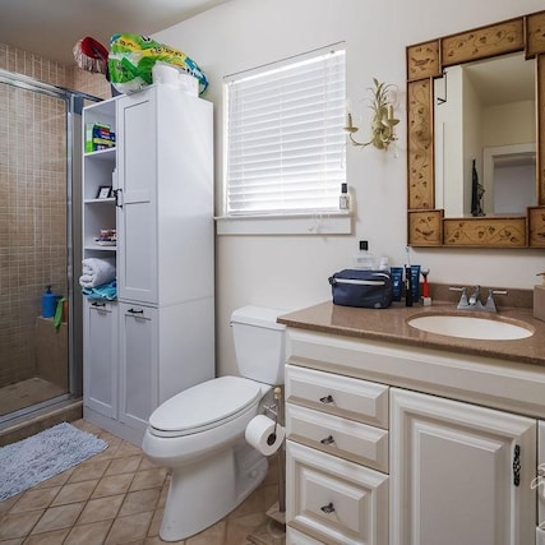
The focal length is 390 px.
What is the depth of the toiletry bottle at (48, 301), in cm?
280.5
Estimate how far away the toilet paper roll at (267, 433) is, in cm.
150.4
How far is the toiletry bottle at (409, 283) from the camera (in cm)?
158.6
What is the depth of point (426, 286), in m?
1.624
